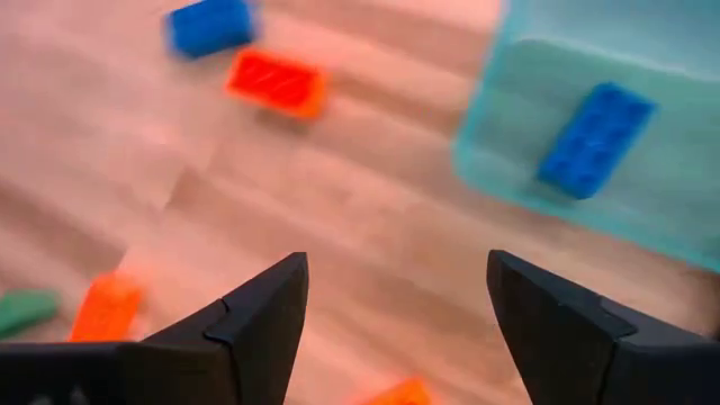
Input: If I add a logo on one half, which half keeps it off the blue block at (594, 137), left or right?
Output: Left
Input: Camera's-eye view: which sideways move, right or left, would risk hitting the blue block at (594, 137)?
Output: Right
